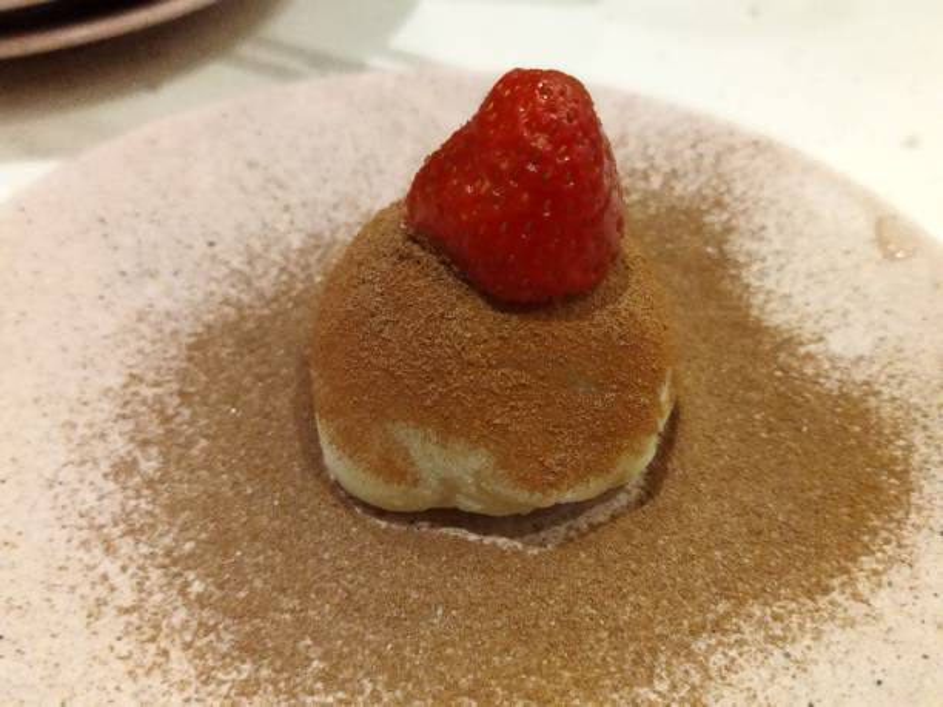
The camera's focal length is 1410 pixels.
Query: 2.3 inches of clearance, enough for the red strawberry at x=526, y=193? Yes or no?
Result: yes
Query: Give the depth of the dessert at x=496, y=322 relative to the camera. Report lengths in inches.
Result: 8.7 inches
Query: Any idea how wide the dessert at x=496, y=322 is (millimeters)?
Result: 56 millimeters
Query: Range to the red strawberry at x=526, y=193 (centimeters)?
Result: 21.0 centimeters
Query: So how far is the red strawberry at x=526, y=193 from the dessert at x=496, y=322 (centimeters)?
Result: 2.2 centimeters
